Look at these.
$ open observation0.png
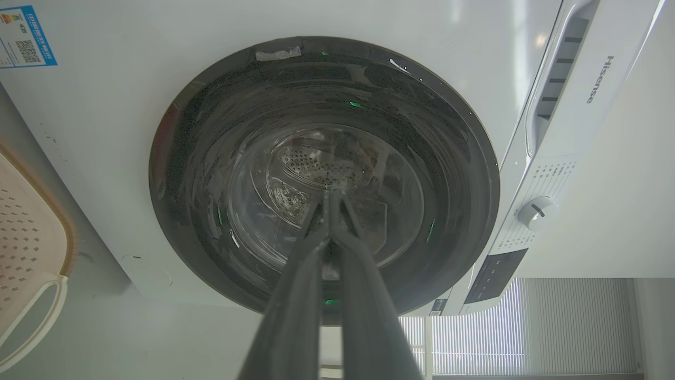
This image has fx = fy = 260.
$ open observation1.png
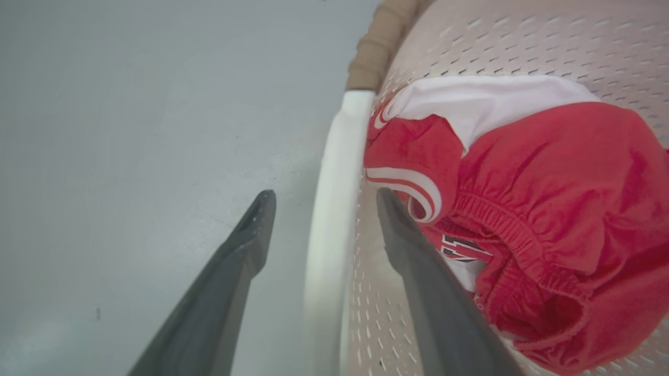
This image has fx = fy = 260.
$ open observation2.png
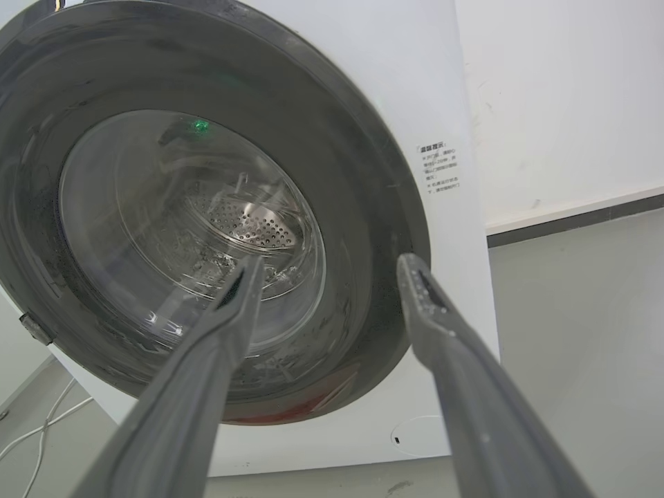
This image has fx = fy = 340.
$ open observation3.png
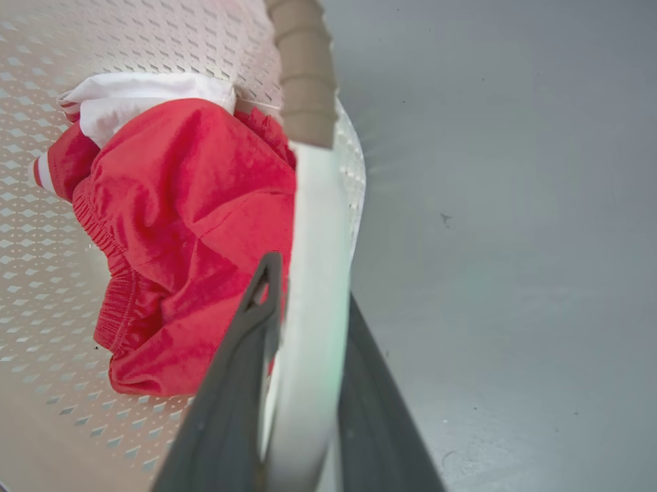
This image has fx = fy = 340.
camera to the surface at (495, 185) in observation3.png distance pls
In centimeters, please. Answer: 20.4cm
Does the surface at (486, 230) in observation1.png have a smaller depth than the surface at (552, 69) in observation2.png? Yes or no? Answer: Yes
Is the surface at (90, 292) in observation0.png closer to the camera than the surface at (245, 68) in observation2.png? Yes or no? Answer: No
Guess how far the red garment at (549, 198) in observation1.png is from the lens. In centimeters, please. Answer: 15.9cm
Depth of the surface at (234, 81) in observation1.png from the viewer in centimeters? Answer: 24.0cm
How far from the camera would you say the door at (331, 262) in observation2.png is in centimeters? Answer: 34.3cm
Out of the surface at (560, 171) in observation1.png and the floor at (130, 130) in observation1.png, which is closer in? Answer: The surface at (560, 171) in observation1.png
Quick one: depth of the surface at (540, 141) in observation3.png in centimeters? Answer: 19.5cm
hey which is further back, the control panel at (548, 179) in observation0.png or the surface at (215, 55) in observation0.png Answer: The control panel at (548, 179) in observation0.png
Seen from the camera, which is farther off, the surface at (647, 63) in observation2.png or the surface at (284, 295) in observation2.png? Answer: The surface at (647, 63) in observation2.png
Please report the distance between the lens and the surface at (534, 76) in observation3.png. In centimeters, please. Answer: 19.4cm
